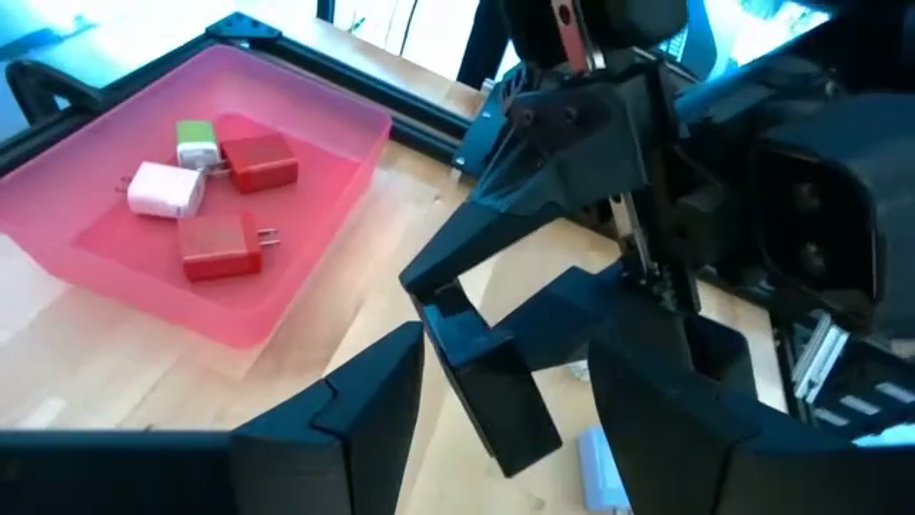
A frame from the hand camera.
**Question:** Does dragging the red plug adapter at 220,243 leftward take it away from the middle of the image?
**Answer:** Yes

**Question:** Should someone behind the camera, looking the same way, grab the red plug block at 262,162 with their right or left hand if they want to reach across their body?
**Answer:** Right

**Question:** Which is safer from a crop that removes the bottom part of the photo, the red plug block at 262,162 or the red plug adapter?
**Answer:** The red plug block

